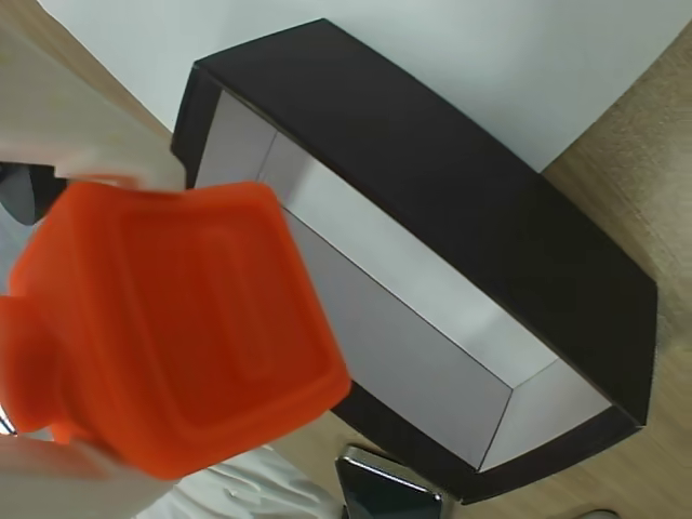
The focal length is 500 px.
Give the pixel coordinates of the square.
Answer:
(174,331)

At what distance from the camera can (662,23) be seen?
5.23 inches
